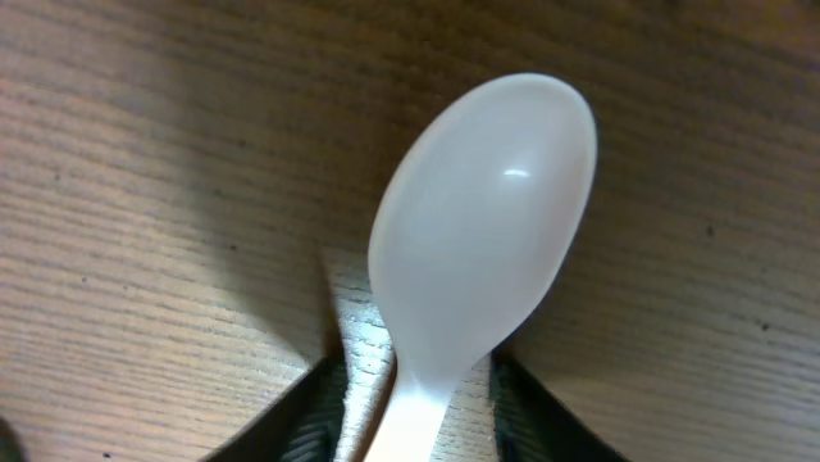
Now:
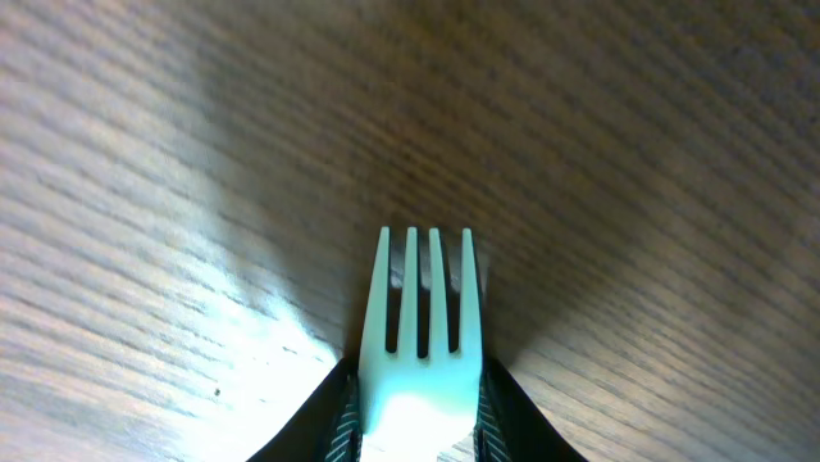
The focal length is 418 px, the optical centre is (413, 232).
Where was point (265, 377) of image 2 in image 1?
out of view
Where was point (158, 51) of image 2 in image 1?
out of view
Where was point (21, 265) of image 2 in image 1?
out of view
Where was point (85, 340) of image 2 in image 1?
out of view
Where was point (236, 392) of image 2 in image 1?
out of view
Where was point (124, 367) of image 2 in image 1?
out of view
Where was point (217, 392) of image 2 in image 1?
out of view
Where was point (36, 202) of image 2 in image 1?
out of view
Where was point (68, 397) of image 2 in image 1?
out of view
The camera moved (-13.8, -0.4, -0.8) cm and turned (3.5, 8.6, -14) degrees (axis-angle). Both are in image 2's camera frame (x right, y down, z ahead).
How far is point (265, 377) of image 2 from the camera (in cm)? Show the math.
In image 1: out of view, so can't triangulate
Depth by eye ~ 9.6 cm
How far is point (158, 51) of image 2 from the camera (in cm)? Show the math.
In image 1: out of view, so can't triangulate
Depth by eye ~ 6.7 cm
